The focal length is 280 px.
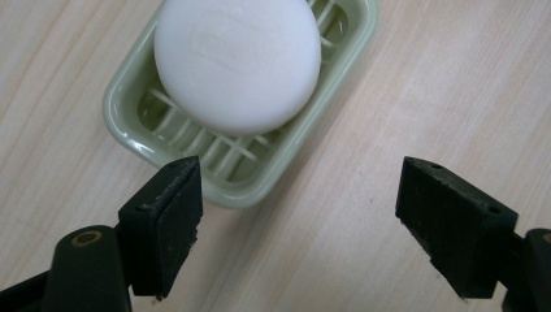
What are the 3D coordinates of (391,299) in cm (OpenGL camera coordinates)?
(6.8, -8.4, -16.5)

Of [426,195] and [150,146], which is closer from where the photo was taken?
[426,195]

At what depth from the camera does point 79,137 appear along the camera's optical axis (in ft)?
0.503

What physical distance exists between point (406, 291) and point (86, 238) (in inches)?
6.62

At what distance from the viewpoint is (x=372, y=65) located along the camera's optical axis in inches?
6.26

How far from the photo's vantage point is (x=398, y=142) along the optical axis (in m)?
0.161

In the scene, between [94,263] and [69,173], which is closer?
[94,263]

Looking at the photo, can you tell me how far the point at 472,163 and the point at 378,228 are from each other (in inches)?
2.64

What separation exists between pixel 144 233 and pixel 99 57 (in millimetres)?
131

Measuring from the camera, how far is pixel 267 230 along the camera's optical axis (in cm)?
16.0

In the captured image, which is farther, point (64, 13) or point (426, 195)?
point (64, 13)

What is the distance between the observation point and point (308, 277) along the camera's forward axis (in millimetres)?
162

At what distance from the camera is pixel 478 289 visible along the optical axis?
0.069 m

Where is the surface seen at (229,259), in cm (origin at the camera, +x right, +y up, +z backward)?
(-2.6, -5.8, -15.9)

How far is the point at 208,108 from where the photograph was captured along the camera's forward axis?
0.106 m

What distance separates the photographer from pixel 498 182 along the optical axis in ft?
0.543

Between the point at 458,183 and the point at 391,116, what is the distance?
0.092 metres
